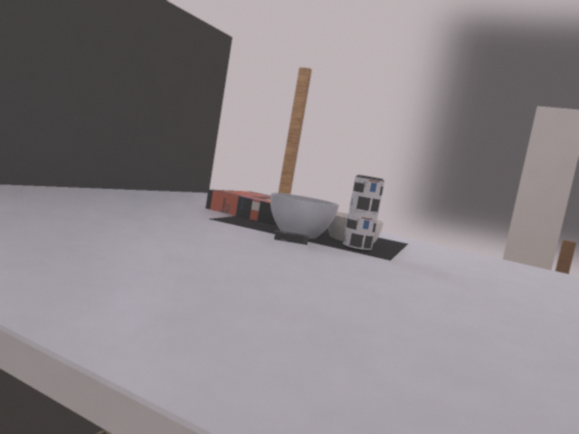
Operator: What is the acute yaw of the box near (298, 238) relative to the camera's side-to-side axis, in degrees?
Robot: 2°
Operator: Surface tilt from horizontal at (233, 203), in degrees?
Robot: 90°
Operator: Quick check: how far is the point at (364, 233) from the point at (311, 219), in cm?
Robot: 9.7 cm
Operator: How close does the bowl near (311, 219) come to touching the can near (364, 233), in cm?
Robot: 2.6 cm
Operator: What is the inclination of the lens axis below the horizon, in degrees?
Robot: 6°
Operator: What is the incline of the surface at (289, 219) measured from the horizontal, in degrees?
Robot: 64°
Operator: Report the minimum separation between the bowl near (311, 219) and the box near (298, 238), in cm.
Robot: 2.6 cm
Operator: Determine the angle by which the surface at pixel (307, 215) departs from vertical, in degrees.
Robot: 17°
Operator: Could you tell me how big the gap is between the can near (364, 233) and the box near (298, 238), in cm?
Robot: 7.0 cm
